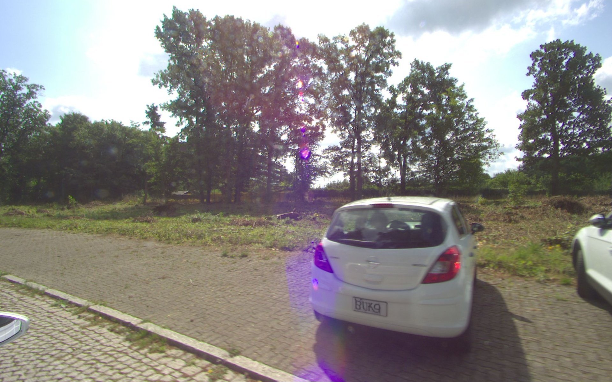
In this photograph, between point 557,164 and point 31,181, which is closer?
point 557,164

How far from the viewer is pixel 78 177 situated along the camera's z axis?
201 feet

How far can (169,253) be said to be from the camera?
8.47 meters

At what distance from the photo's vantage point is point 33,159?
63.8m

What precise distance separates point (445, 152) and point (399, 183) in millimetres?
8556

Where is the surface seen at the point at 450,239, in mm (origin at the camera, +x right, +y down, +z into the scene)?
(1370, 391, 2970)

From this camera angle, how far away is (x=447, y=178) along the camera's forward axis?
40.4 m

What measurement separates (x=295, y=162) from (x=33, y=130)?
167 feet

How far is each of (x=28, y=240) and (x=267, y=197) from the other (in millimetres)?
35070

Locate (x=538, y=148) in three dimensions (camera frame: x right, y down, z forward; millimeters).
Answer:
(35085, -7088, 47248)

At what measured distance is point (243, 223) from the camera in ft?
51.0

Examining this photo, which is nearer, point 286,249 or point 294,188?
point 286,249

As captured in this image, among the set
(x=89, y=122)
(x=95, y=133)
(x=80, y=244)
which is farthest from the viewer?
(x=89, y=122)

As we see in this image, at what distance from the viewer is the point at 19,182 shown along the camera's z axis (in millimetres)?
69545

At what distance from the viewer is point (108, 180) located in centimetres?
6361

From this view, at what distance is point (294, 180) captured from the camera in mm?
46650

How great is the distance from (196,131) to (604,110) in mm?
57747

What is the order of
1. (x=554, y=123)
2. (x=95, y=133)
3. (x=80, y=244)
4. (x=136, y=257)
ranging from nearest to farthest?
1. (x=136, y=257)
2. (x=80, y=244)
3. (x=554, y=123)
4. (x=95, y=133)

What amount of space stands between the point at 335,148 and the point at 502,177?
29091 mm

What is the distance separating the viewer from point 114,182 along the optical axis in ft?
199

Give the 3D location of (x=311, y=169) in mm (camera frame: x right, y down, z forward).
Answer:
(819, -3947, 46368)

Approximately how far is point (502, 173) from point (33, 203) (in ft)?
262

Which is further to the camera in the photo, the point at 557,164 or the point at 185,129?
the point at 185,129
